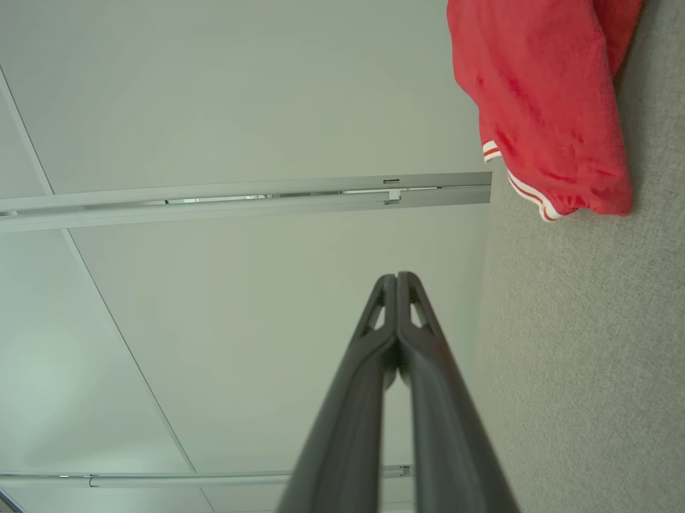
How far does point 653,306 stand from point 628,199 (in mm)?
48

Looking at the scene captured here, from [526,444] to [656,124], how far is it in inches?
10.03

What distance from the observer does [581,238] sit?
0.177m

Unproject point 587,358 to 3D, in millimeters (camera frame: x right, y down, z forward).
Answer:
(137, 58, 180)

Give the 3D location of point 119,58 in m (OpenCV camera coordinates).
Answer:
(-0.337, -0.301, 0.556)

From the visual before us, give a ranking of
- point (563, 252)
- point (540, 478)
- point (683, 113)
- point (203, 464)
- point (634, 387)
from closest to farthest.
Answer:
1. point (683, 113)
2. point (634, 387)
3. point (563, 252)
4. point (540, 478)
5. point (203, 464)

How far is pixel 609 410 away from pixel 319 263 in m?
0.561

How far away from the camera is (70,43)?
1.805 ft

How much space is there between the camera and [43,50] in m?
0.557

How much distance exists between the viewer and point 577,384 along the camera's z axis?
191 millimetres

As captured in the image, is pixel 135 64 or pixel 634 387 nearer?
pixel 634 387

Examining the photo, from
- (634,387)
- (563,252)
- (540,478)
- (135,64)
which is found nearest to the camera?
(634,387)

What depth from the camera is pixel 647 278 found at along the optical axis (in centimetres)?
13.6

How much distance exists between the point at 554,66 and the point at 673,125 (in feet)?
0.203

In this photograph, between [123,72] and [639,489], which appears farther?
[123,72]

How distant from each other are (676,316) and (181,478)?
1196 mm

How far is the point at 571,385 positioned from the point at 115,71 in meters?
0.707

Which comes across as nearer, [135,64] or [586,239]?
[586,239]

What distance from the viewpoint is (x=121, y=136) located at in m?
0.601

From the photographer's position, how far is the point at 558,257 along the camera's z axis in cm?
20.1

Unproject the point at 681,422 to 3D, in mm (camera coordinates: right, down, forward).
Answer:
(140, 70, 125)

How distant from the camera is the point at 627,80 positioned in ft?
0.445

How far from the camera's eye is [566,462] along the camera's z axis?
210 mm
